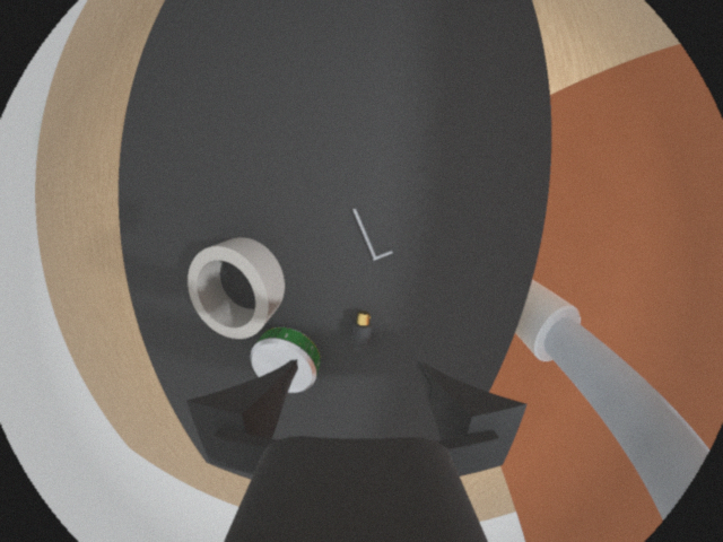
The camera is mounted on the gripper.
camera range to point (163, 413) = 151.8 cm
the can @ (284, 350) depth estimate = 25.3 cm
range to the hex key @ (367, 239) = 24.5 cm
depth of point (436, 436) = 34.0 cm
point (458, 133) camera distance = 20.9 cm
